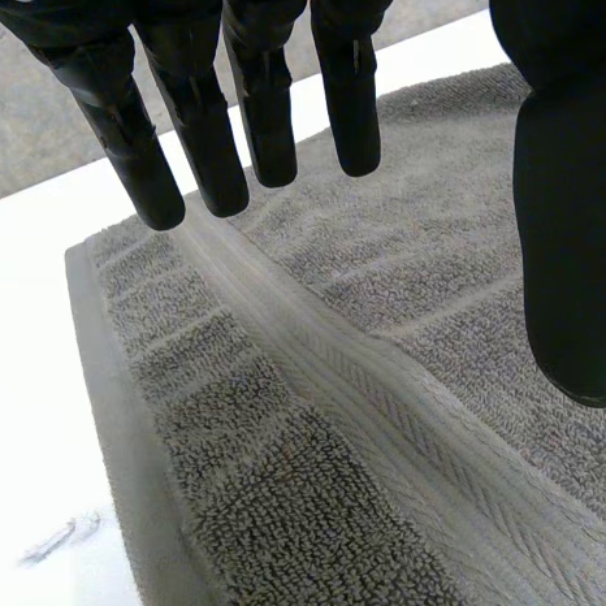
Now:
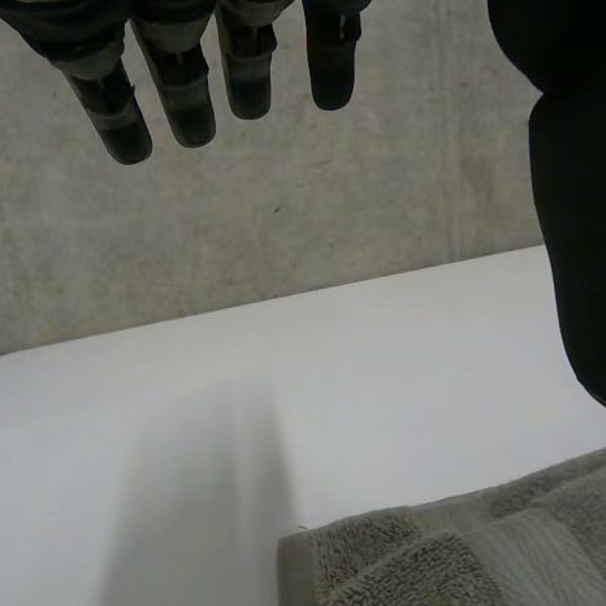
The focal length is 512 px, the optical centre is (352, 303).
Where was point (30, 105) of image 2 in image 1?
out of view
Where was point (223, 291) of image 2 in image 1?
[40, 164]
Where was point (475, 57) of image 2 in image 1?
out of view
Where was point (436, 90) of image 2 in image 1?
out of view
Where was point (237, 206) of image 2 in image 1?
[23, 75]
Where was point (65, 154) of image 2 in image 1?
out of view
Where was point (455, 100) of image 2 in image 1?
out of view
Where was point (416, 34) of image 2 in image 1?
out of view
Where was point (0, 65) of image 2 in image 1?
out of view
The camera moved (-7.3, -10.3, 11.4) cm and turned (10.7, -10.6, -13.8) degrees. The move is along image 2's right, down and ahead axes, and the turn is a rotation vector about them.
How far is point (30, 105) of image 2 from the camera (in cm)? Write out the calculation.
Same point in image 1: out of view, so can't triangulate
Estimated depth ≈ 47.3 cm
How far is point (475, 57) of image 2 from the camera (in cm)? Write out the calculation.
Same point in image 1: out of view, so can't triangulate
Estimated depth ≈ 56.1 cm
